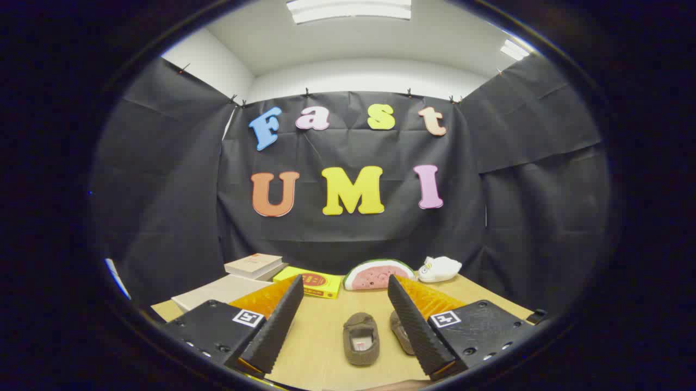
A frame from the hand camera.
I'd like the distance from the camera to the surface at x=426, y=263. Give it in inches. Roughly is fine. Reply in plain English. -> Looks like 29 inches.
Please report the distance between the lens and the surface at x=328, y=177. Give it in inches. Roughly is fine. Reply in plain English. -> Its depth is about 41 inches.
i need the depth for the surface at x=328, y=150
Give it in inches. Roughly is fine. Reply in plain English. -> Approximately 42 inches.
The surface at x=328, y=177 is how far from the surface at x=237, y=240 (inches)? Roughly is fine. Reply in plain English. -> Straight line: 31 inches.
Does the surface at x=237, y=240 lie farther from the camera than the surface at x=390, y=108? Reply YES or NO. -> NO
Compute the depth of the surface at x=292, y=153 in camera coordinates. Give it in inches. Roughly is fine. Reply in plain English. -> Close to 42 inches.
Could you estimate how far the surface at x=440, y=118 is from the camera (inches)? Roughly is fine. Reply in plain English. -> About 43 inches from the camera.
